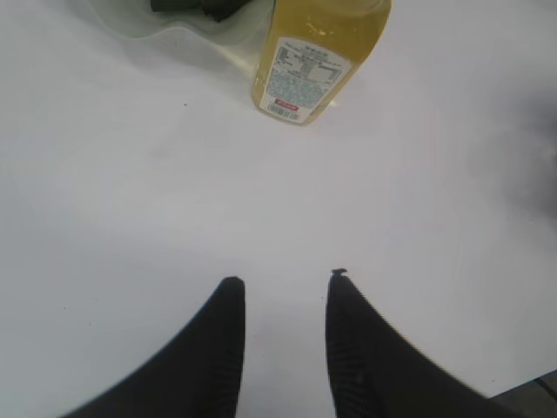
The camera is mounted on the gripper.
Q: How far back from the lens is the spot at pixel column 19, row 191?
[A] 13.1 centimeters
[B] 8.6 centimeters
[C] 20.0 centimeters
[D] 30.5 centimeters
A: D
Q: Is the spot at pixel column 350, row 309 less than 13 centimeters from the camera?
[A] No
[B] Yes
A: B
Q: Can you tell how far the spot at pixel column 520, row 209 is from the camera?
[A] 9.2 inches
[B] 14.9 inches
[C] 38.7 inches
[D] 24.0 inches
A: B
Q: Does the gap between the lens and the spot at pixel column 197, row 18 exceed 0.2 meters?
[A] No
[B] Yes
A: B
